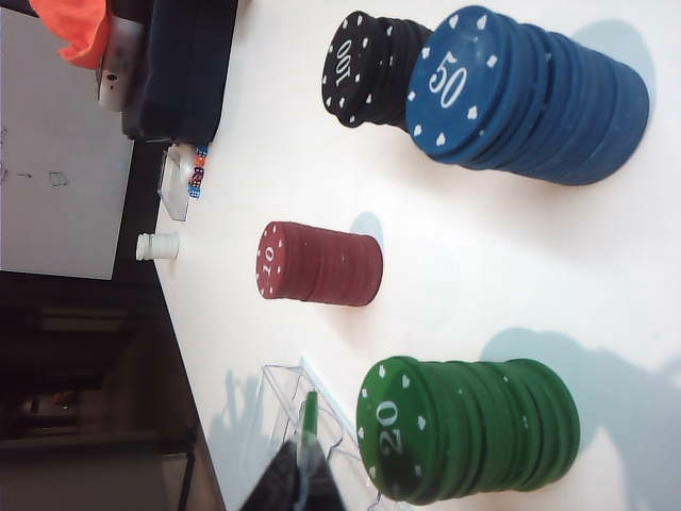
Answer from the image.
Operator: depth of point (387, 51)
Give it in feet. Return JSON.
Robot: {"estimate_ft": 0.6}
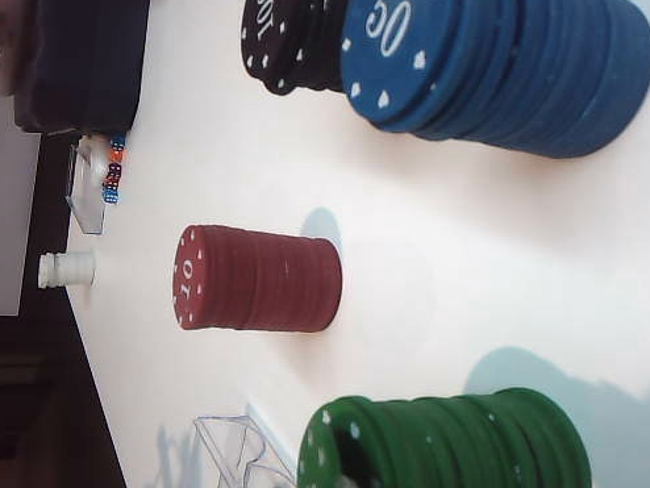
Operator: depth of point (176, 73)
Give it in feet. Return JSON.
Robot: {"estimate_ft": 1.5}
